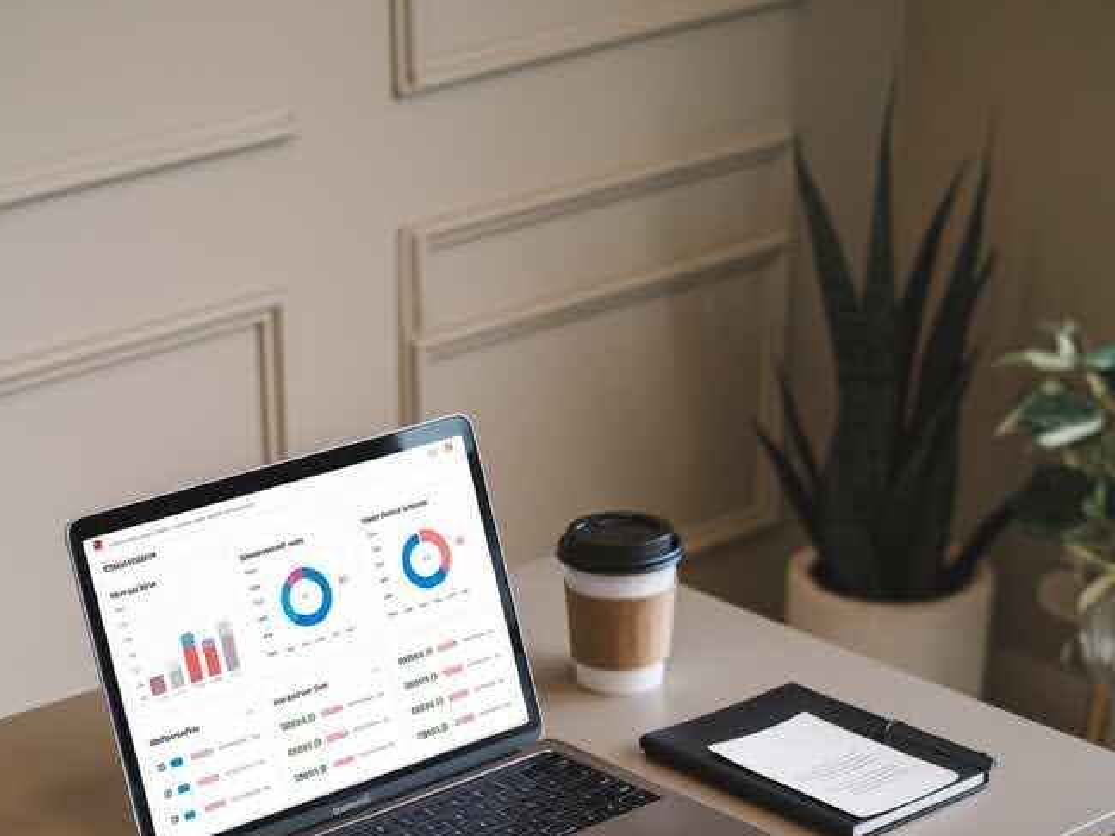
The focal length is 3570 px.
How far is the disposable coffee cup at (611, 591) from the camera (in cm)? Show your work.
Endpoints: (620, 510), (620, 695)
Physical size ≈ 12.6 cm
Size in pixels = 695 - 510 = 185 px
Depth = focal length · physical size / size in pixels = 3570 · 12.6 / 185 = 243.1 cm
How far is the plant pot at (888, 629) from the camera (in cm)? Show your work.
Endpoints: (784, 608), (990, 631)
Physical size ≈ 20.3 cm
Size in pixels = √((990 - 784)² + (631 - 608)²) = 207 px
Depth = focal length · physical size / size in pixels = 3570 · 20.3 / 207 = 350.1 cm
